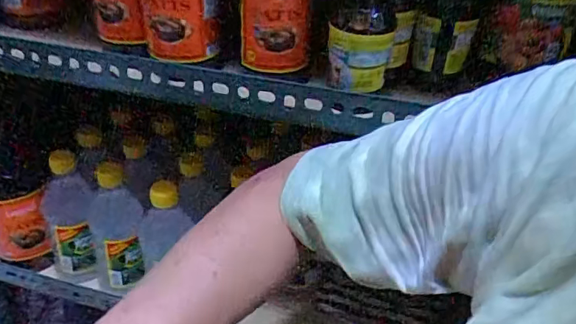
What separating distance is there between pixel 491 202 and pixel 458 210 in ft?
0.07

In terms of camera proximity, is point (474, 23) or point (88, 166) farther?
point (88, 166)

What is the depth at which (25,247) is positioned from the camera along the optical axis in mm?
615

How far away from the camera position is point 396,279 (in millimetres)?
304

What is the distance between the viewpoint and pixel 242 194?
14.02 inches

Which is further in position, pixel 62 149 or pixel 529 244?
pixel 62 149

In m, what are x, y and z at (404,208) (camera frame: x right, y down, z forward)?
(0.068, 0.027, 0.292)

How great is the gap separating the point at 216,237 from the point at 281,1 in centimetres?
17.5

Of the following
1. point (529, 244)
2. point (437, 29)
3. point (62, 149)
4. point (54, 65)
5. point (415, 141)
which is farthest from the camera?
point (62, 149)

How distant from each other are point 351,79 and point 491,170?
0.15m

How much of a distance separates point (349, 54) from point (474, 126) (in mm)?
127

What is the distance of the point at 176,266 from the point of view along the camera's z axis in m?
0.31

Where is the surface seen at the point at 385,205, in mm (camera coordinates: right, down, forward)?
(59, 26, 303)

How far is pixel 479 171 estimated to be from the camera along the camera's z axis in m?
0.24

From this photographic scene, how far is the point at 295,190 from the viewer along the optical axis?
1.113 feet

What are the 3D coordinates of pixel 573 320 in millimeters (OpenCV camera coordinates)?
(119, 66, 208)

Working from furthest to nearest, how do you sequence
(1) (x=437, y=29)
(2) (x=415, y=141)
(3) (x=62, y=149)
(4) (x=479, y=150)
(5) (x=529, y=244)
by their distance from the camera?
(3) (x=62, y=149), (1) (x=437, y=29), (2) (x=415, y=141), (4) (x=479, y=150), (5) (x=529, y=244)

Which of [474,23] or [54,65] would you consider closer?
[474,23]

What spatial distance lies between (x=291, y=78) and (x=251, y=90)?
0.109ft

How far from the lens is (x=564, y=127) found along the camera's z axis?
22.0 centimetres

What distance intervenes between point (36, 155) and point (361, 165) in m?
0.40

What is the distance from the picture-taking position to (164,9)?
382 mm

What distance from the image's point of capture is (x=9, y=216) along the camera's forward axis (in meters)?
0.60
